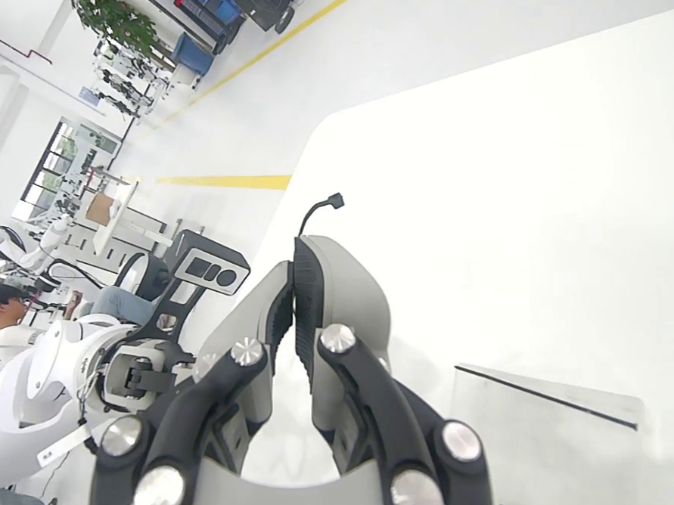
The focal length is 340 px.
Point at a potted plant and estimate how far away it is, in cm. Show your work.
Location: (113, 18)
Endpoints: (104, 38), (123, 1)
Apparent span = sqrt((123 - 104)^2 + (38 - 1)^2) = 42 px
Physical span: about 56.4 cm
Depth = focal length * physical span / apparent span = 340 * 56.4 / 42 = 456.6 cm
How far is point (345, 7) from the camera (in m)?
2.40
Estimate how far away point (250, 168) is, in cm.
257.3
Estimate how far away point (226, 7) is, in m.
4.15
